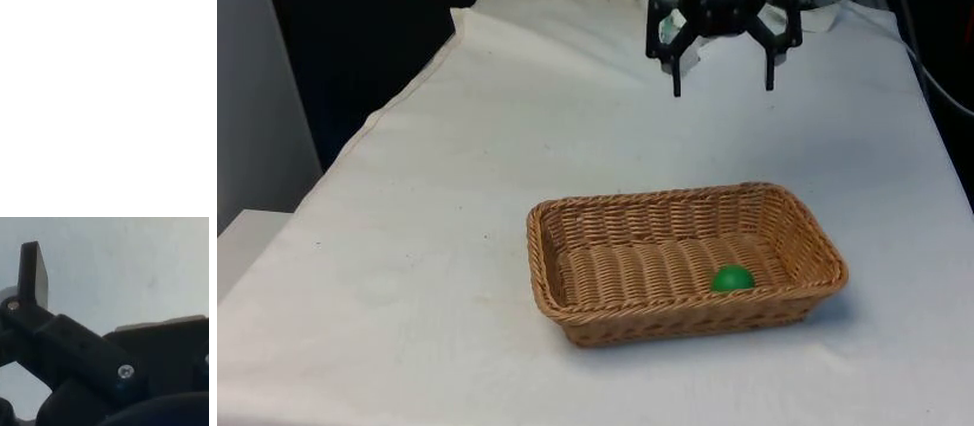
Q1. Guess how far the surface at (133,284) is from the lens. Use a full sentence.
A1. The surface at (133,284) has a depth from the camera of 47.3 centimetres.

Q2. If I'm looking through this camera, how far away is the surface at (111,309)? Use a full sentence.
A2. Along the camera's viewing axis, the surface at (111,309) is 49.0 centimetres out.

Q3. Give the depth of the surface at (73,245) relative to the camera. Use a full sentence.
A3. Relative to the camera, the surface at (73,245) sits at a depth of 45.2 centimetres.

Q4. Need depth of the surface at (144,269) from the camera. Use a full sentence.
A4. The surface at (144,269) has a depth from the camera of 46.3 centimetres.

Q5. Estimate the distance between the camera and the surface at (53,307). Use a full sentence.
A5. The scene depth at the surface at (53,307) is 49.1 centimetres.

